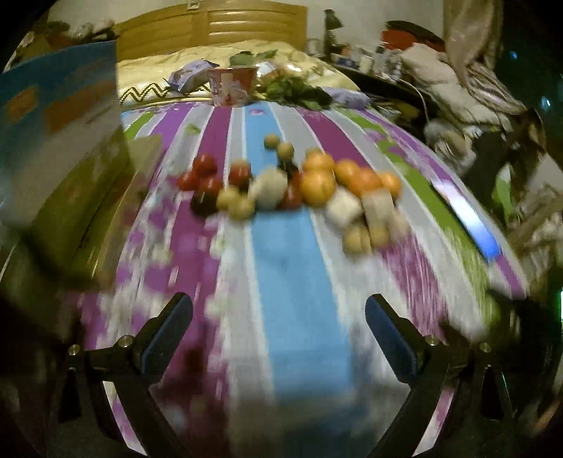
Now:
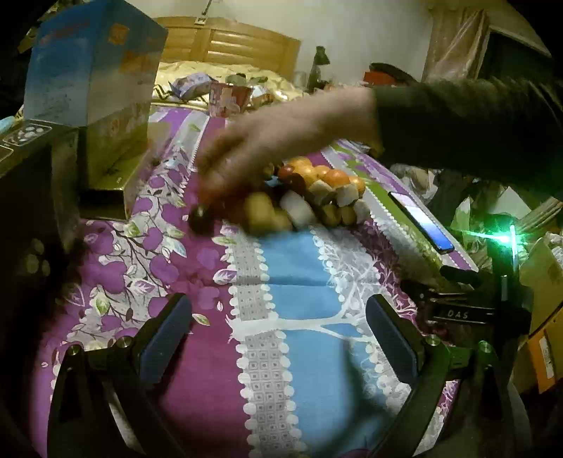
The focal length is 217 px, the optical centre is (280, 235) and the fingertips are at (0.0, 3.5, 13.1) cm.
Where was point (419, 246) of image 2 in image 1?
[464, 259]
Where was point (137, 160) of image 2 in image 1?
[112, 211]
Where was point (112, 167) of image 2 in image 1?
[86, 234]
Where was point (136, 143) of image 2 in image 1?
[116, 179]
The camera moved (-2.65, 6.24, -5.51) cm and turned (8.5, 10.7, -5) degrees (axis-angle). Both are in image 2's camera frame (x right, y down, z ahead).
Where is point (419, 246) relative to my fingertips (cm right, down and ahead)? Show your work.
Match in image 1: (464, 259)
Lens distortion: too large to triangulate
Depth: about 27.2 cm
Right of the camera: about 20.4 cm
Down from the camera: about 1.7 cm
From the fingertips = (right, down, depth) - fingertips = (20.4, 1.7, 27.2) - (0.0, 3.5, 13.1) = (20.4, -1.8, 14.1) cm
Is that point where the fingertips would close? no
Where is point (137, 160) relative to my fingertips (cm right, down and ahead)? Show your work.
Match in image 1: (112, 211)
Lens distortion: too large to triangulate
Depth: about 17.3 cm
Right of the camera: about -14.5 cm
Down from the camera: about -7.5 cm
From the fingertips = (right, down, depth) - fingertips = (-14.5, -7.5, 17.3) - (0.0, 3.5, 13.1) = (-14.5, -11.0, 4.2) cm
Is that point where the fingertips would close? no
